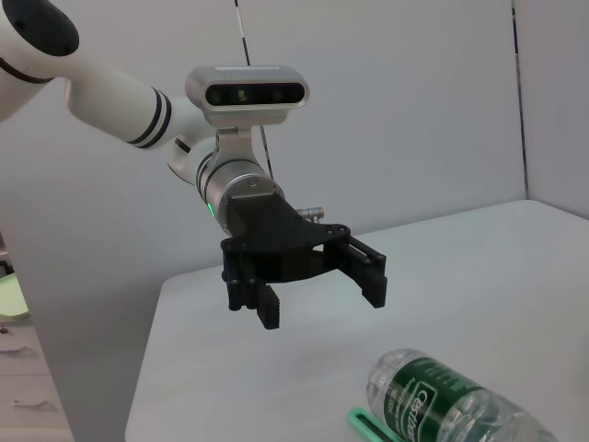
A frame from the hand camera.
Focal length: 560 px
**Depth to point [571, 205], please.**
I'd say 31.7 inches.

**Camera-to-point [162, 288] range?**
Approximately 31.6 inches.

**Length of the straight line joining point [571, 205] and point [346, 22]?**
approx 16.3 inches

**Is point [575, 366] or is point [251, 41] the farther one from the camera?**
Point [251, 41] is the farther one.

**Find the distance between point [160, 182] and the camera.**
Around 31.9 inches.

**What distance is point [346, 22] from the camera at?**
Maybe 31.5 inches.

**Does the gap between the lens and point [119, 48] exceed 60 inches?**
no

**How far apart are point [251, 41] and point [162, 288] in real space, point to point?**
14.7 inches

